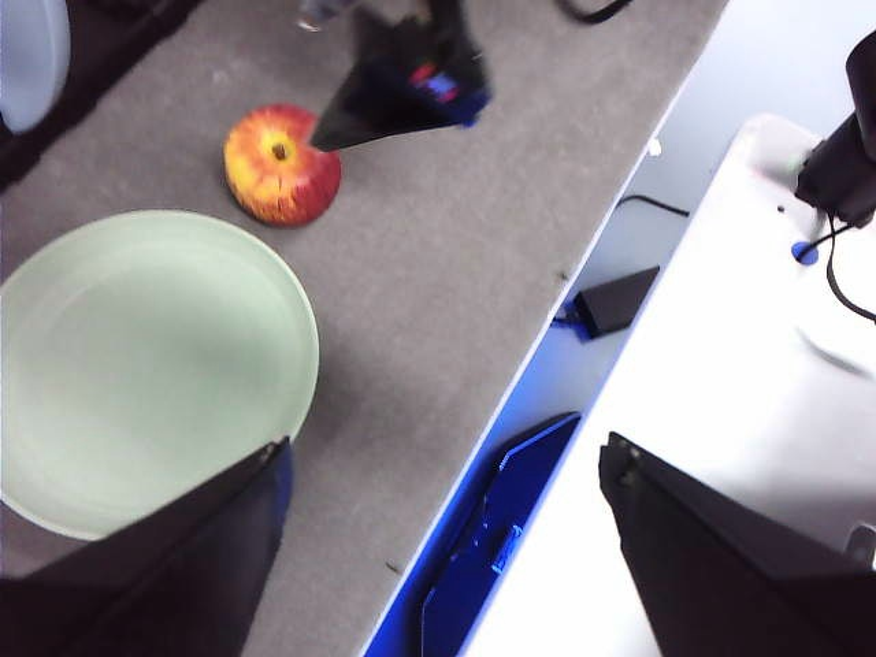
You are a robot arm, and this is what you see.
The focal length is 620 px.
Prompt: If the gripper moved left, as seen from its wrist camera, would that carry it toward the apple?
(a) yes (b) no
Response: a

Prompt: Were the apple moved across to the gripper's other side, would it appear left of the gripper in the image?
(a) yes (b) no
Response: b

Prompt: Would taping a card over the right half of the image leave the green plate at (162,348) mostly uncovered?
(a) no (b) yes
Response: b

